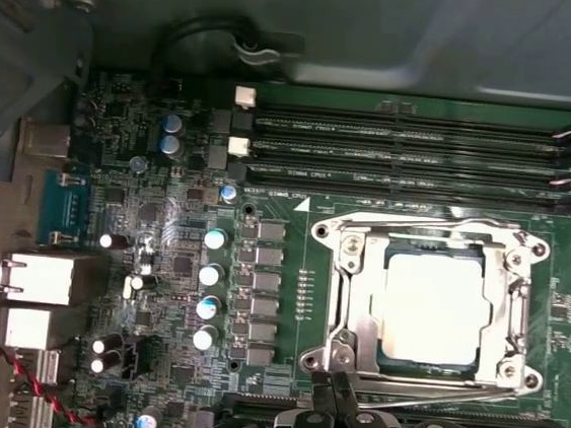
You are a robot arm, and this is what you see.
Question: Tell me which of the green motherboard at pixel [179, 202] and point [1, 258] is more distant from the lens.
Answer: the green motherboard at pixel [179, 202]

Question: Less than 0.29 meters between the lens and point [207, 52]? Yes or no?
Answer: yes

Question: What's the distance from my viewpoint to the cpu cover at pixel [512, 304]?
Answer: about 0.162 meters

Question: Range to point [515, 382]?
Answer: about 0.161 meters

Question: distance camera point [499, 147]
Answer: about 0.170 meters

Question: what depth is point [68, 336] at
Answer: about 0.160 meters

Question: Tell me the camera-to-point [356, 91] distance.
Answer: about 0.175 meters

